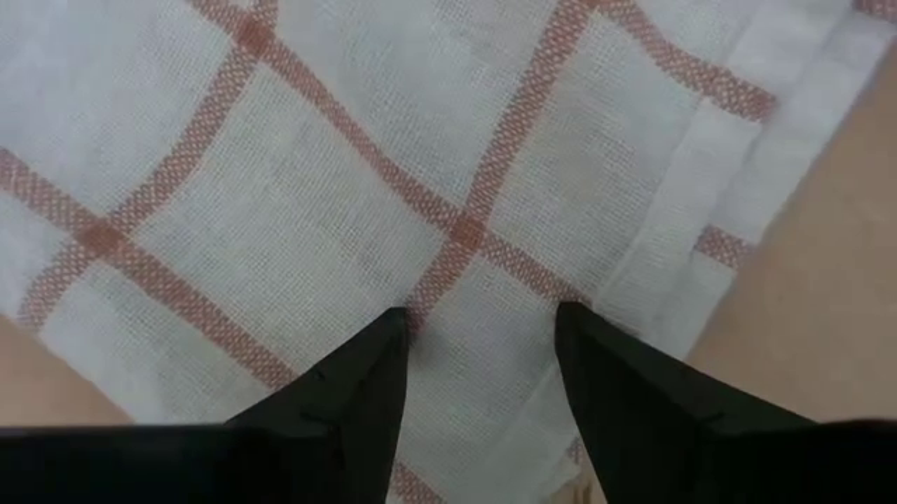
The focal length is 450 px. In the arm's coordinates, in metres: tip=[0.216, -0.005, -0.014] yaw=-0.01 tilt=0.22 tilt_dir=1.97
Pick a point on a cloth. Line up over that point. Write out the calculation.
Cloth: at (295, 165)
Spot straight below the gripper: (489, 330)
Error right in the image ≈ -0.046 m
Error up in the image ≈ 0.039 m
Image right, in the arm's axes = (cos(yaw), sin(yaw)) = (cos(-0.01), sin(-0.01)) = (1.000, -0.010)
Image up, in the arm's axes = (-sin(yaw), cos(yaw)) = (0.010, 1.000)
Move = error right × image right + error up × image up = -0.046 × (1.000, -0.010) + 0.039 × (0.010, 1.000) = (-0.046, 0.039) m
Goal = tip + move = (0.216, -0.005) + (-0.046, 0.039) = (0.170, 0.034) m
Length of the move = √((-0.046)² + 0.039²) = 0.060 m
Already lined up (within 0.02 m)? 0.060 ≥ 0.02, so no
